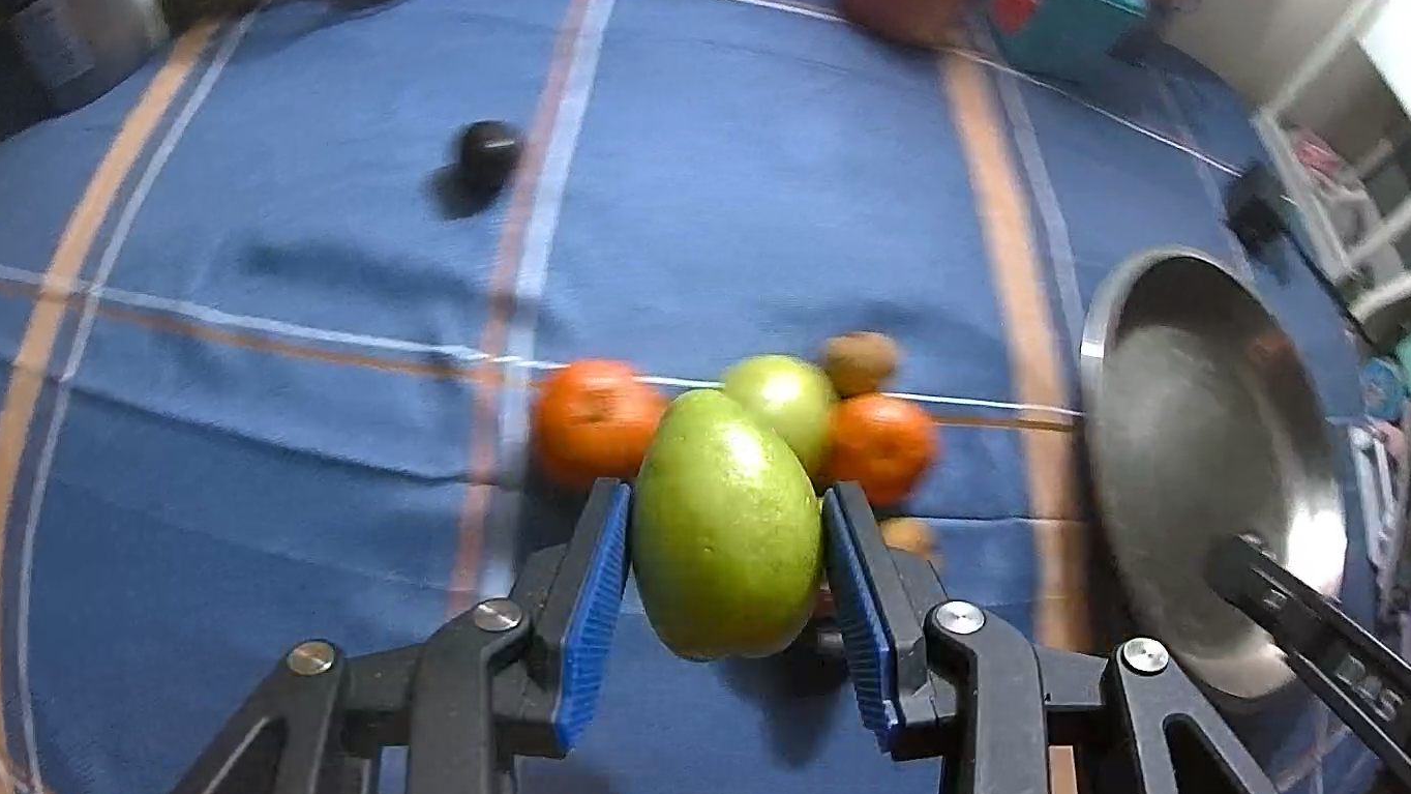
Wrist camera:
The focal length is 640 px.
Prompt: How wide is the green fruit located at (728, 517) from the gripper's point of view? Measure in mm.
Response: 33 millimeters.

Prompt: Quick one: depth of the green fruit located at (728, 517)? Measure in mm.
Response: 98 millimeters.

